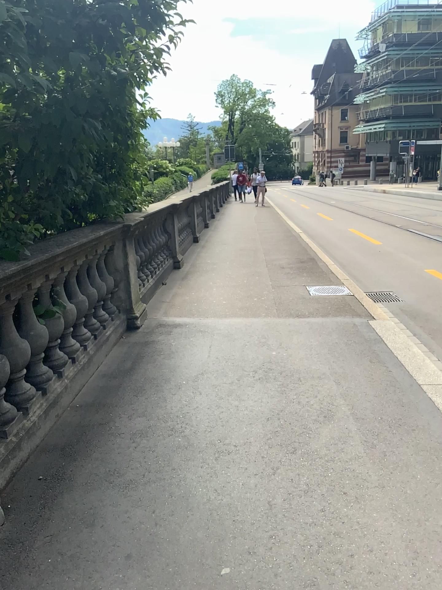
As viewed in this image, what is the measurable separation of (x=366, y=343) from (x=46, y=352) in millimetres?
2664

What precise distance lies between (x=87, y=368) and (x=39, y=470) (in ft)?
3.71

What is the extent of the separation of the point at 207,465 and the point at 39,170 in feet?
6.23

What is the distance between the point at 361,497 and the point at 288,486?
344mm

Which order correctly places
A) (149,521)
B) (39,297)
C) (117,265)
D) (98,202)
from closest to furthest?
(149,521) < (39,297) < (98,202) < (117,265)

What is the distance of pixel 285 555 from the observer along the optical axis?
6.39 feet

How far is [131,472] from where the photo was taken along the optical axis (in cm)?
249

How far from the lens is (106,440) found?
2.78m

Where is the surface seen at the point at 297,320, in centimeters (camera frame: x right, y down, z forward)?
(77, 32, 491)

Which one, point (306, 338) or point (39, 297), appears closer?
point (39, 297)

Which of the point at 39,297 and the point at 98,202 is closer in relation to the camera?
the point at 39,297

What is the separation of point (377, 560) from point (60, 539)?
1294mm

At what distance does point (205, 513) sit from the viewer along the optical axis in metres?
2.19

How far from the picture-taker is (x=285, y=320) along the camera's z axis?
491cm

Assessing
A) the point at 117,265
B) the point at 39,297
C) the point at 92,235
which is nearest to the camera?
the point at 39,297

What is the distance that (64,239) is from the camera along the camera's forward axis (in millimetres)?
3225

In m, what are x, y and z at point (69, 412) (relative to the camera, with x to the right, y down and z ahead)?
(-0.94, 0.77, 3.06)

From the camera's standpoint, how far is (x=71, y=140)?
2848 millimetres

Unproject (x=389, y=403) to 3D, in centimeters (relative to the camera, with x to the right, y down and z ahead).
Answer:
(110, 74, 318)

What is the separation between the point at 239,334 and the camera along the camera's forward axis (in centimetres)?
455

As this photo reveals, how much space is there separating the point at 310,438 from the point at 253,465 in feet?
1.43

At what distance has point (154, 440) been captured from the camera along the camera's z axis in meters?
2.79
